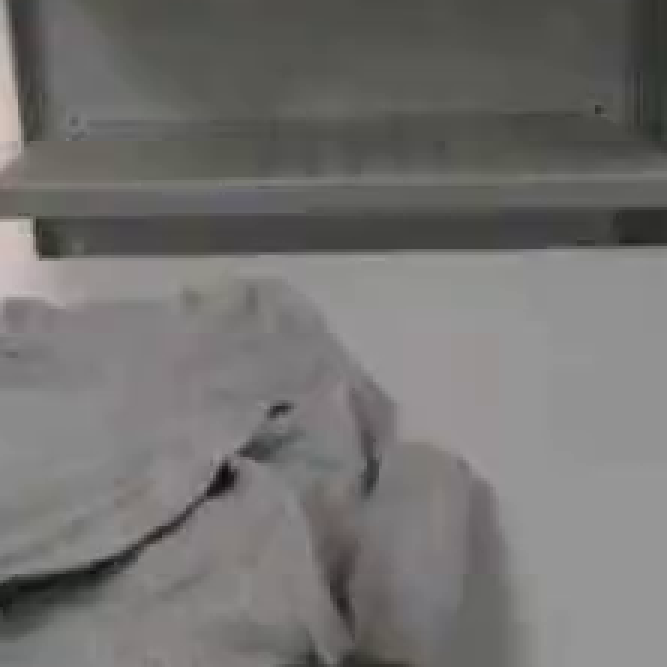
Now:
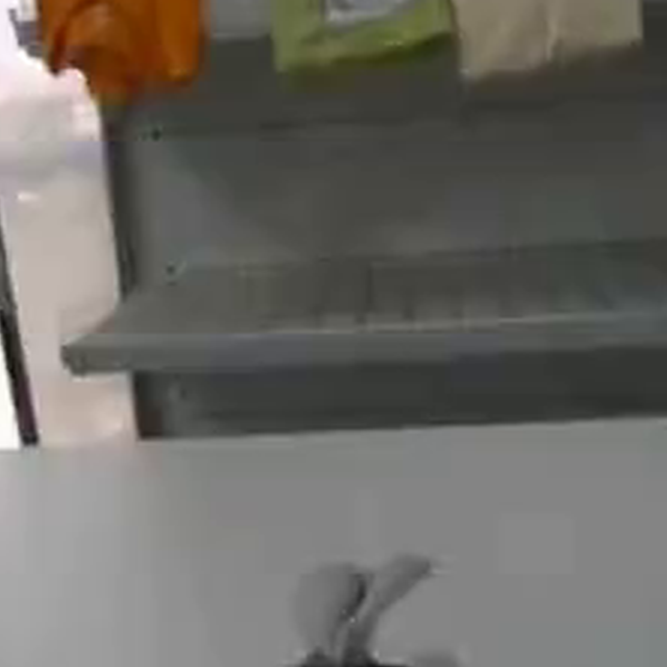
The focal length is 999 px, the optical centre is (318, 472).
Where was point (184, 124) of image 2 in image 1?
out of view
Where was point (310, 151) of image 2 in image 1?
[219, 5]
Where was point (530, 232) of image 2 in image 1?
[432, 101]
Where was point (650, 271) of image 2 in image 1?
[542, 143]
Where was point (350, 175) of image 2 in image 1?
[257, 32]
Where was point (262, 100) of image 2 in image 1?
out of view
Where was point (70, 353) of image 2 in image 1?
out of view
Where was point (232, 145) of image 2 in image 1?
out of view
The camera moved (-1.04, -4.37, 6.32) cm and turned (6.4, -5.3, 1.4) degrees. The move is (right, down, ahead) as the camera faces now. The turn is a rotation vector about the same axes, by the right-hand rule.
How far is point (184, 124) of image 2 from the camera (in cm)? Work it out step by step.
Same point in image 1: out of view, so can't triangulate
Depth by eye ~ 145.5 cm
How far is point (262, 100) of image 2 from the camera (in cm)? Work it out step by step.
Same point in image 1: out of view, so can't triangulate
Depth by eye ~ 142.9 cm
